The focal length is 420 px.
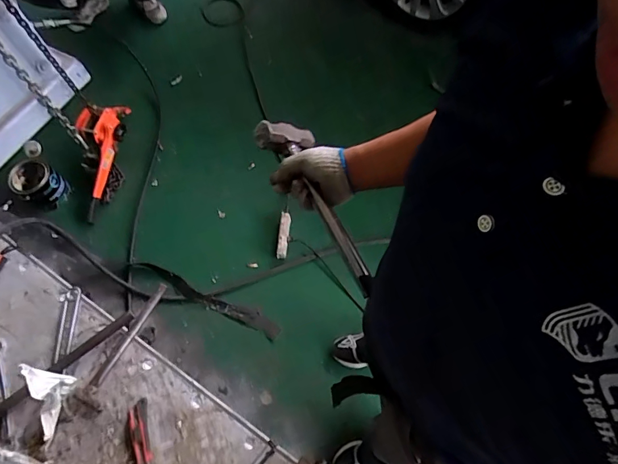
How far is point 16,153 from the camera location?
149.5 cm

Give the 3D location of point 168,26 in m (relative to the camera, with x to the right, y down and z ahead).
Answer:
(-0.693, -1.012, 2.062)

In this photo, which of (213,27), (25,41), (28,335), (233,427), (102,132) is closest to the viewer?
(233,427)

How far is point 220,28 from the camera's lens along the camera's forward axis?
2071 millimetres

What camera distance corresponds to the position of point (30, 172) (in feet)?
5.577

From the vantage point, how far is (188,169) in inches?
73.98

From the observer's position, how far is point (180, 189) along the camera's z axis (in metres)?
1.753

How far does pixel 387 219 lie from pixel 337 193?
0.933 m

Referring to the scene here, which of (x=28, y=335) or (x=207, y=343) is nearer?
(x=28, y=335)

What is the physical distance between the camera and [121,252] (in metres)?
1.655

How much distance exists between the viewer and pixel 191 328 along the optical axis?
148.5cm

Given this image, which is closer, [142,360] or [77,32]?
[142,360]

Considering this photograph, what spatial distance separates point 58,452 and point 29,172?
123.3 centimetres

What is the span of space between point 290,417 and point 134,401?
573mm

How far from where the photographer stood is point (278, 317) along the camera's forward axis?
147.1 centimetres

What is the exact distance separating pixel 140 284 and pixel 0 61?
33.25 inches

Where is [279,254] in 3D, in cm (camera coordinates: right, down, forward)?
(-10.9, 8.4, 156.1)

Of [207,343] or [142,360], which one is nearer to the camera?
[142,360]

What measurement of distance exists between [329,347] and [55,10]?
1.983 m

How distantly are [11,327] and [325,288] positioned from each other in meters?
0.911

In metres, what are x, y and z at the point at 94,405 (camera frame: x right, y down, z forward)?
(-0.470, 0.379, 0.918)

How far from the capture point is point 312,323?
4.753 feet

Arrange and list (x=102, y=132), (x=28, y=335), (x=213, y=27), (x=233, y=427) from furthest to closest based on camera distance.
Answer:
1. (x=213, y=27)
2. (x=102, y=132)
3. (x=28, y=335)
4. (x=233, y=427)
